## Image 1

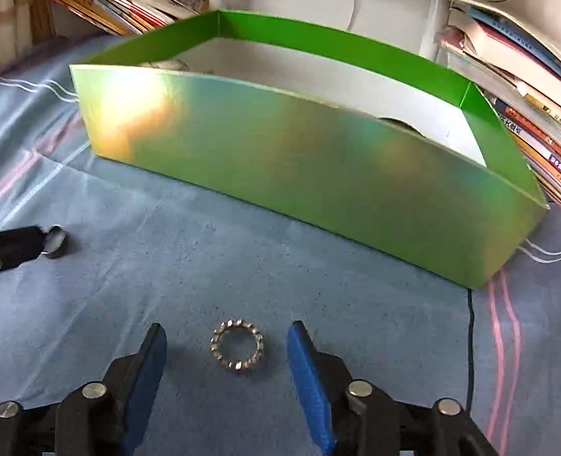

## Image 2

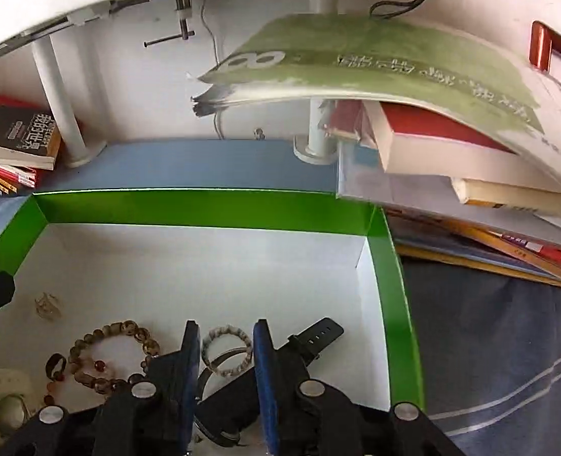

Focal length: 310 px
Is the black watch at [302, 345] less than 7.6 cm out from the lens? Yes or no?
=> No.
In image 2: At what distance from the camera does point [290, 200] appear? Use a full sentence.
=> Point [290, 200] lies at roughly 20.2 cm from the camera.
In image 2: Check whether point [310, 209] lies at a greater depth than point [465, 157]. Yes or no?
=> Yes.
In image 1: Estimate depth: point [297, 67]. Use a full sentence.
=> The depth of point [297, 67] is 29.0 cm.
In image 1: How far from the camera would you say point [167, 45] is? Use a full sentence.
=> The estimated depth of point [167, 45] from the camera is 22.4 cm.
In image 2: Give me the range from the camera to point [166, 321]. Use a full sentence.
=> Point [166, 321] sits 20.0 cm from the camera.
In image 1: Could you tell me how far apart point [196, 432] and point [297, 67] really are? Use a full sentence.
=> Point [196, 432] and point [297, 67] sit about 31.3 cm from each other.
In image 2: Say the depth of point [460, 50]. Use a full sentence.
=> Point [460, 50] appears at a camera distance of 17.9 cm.
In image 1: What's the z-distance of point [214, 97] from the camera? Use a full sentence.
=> Along the camera's viewing axis, point [214, 97] is 13.4 cm out.
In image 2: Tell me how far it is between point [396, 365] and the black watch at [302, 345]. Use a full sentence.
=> The vector from point [396, 365] to the black watch at [302, 345] has a length of 6.2 cm.
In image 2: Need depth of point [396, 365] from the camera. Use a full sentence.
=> The depth of point [396, 365] is 13.9 cm.
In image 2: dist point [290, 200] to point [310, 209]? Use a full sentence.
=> Taking depth into account, point [290, 200] and point [310, 209] are 1.5 cm apart.
